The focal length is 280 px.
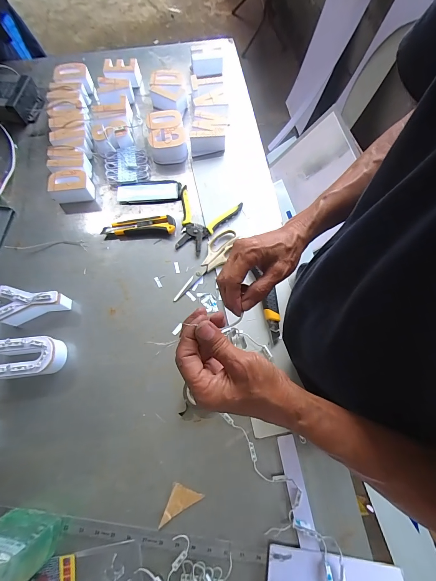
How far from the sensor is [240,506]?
45.3 centimetres

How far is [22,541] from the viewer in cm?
37.0

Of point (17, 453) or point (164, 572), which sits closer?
point (164, 572)

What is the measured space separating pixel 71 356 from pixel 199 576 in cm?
40.6

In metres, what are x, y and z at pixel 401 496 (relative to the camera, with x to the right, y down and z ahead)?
(0.166, 0.186, 0.252)

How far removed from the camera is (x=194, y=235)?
1.972ft

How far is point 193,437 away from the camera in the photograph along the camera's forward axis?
19.27 inches

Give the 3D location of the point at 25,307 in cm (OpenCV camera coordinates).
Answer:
(-35.7, 3.2, 51.7)

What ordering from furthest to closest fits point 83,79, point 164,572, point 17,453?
point 83,79, point 17,453, point 164,572

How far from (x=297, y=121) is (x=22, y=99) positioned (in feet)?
4.444

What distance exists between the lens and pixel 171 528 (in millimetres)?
439

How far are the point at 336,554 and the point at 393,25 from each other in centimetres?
155.2

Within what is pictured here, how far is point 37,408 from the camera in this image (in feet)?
1.633

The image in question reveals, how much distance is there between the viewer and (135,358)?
1.731 feet

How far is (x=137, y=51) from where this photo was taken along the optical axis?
0.789m

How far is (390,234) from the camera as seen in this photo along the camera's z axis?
0.243m

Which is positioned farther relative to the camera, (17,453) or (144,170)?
(144,170)

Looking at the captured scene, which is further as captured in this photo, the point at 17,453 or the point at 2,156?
the point at 2,156

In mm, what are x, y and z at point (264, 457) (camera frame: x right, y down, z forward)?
(80, 288, 482)

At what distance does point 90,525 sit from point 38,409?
0.206 meters

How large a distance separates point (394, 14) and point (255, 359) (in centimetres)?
141.9

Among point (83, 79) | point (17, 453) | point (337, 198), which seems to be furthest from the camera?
point (83, 79)

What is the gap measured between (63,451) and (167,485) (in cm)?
19.0
